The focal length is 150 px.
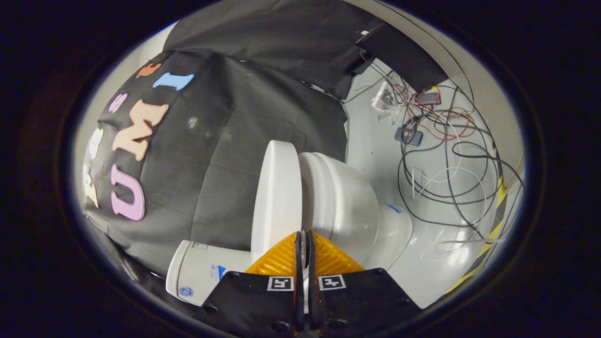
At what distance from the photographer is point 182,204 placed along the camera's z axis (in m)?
0.491

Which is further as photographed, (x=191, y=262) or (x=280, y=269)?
(x=191, y=262)

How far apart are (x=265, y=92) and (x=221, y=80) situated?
0.910 ft

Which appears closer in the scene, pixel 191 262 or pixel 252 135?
pixel 191 262

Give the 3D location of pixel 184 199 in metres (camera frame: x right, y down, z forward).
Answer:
(-0.511, 0.117, 0.498)

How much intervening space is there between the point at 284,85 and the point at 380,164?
70.0 cm

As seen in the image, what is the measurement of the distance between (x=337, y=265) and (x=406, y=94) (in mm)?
628

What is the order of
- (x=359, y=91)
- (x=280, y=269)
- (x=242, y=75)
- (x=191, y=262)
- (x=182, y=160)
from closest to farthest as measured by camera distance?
(x=280, y=269) < (x=191, y=262) < (x=182, y=160) < (x=242, y=75) < (x=359, y=91)

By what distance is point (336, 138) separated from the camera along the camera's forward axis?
834 millimetres

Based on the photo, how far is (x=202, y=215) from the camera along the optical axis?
1.718 feet

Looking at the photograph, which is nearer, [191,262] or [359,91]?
[191,262]

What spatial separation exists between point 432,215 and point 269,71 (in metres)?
1.065

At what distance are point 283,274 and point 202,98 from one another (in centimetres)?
85.0

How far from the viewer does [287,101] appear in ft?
2.380

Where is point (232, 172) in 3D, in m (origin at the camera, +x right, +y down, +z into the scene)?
(-0.307, -0.013, 0.601)

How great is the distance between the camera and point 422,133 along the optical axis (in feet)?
1.133

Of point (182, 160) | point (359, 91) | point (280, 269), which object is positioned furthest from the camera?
point (359, 91)

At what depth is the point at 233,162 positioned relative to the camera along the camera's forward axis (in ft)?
1.995

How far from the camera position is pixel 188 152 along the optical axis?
518 millimetres

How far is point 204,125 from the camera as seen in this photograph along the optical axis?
554 millimetres

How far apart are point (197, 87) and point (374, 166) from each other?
97.3 centimetres

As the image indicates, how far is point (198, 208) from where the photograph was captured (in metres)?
0.521

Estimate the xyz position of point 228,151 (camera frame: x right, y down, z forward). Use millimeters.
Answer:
(-328, -116, 601)
